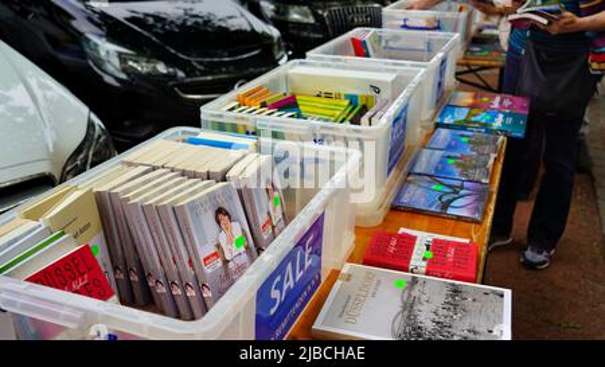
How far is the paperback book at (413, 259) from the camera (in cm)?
137.7
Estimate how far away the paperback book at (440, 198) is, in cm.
169.5
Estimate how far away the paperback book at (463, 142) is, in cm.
208.4
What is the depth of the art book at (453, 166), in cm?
189.6
